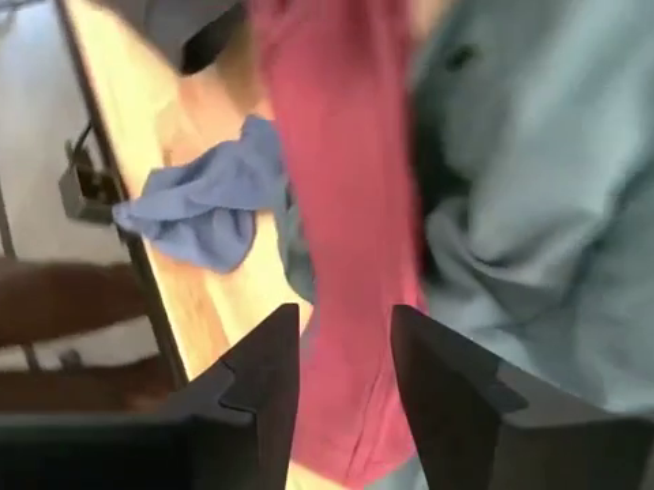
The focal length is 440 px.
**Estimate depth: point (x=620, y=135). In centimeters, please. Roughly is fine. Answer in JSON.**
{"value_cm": 12}

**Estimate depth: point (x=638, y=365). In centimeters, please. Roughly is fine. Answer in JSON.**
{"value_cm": 14}

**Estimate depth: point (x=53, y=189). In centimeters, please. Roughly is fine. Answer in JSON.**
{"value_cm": 169}

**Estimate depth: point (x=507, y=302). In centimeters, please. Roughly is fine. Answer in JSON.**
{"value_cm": 17}

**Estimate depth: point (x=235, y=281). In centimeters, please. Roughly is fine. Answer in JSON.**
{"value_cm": 35}

